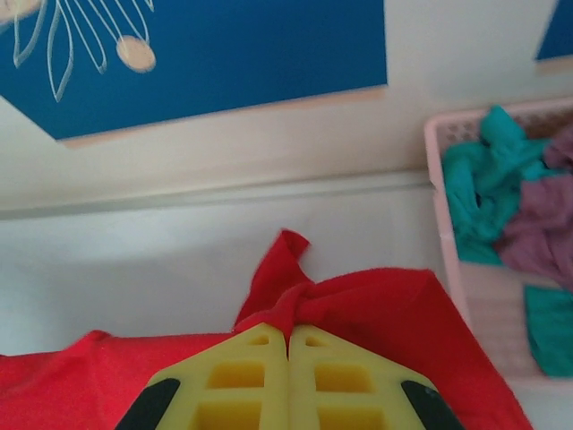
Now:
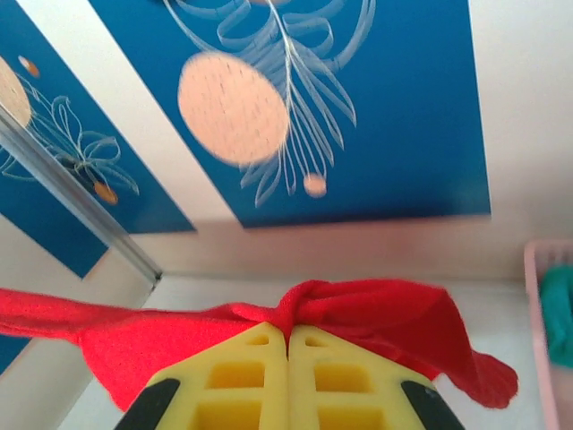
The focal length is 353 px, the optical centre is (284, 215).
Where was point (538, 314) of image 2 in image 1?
[444, 207]
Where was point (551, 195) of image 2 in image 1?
[462, 46]
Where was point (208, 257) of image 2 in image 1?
[22, 188]
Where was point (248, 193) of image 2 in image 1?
[34, 76]
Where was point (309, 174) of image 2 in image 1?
[123, 38]
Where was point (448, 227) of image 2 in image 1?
[335, 106]
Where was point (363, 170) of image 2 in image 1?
[204, 22]
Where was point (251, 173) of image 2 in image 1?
[22, 41]
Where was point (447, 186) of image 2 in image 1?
[330, 42]
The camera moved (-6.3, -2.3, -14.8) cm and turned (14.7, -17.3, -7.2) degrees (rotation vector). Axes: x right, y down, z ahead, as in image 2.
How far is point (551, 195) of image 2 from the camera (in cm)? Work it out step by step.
In image 1: (462, 46)
Lens distortion: small
Without the rotation = (462, 46) rotated by (-14.7, 17.3, 7.2) degrees = (619, 155)
Shift in x = 619 - 551 = 68 px
Pixels from centre = 619 - 284 = 335 px
Depth = (focal length * move right - pixels from centre * move ahead) / shift = (353 * (-6.3) - 335 * (-14.8)) / 68 = (-2223.9 - (-4958)) / 68 = 2734.1 / 68 = 40.2 cm
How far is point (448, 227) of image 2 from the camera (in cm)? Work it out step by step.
In image 1: (335, 106)
Lens distortion: small
Without the rotation = (335, 106) rotated by (-14.7, 17.3, 7.2) degrees = (456, 209)
Shift in y = 209 - 227 = -18 px
Pixels from centre = 209 - 215 = -6 px
Depth = (focal length * move down - pixels from centre * move ahead) / shift = (353 * (-2.3) - (-6) * (-14.8)) / (-18) = (-811.9 - 88.8) / (-18) = -900.7 / (-18) = 50.0 cm
